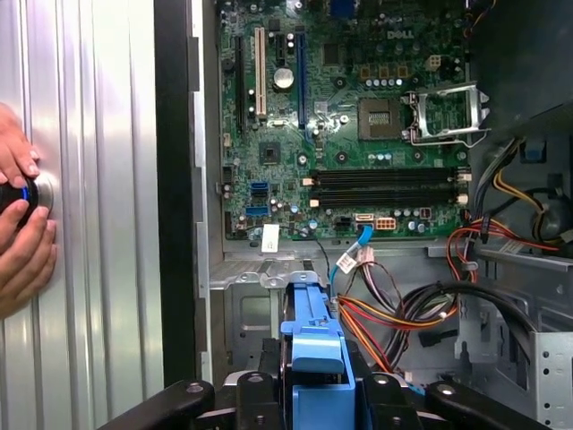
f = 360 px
Compare the point at column 13, row 343 with the point at column 413, row 399: which one is closer to the camera? The closer one is the point at column 413, row 399.
How far away from the viewer does the point at column 81, row 39 sit in mm? No need to be exact. It's about 378 millimetres away.
How far apart, point to point, are the point at column 81, row 39 and the point at column 413, row 399 in mm? No need to be exact. Roughly 450 millimetres.
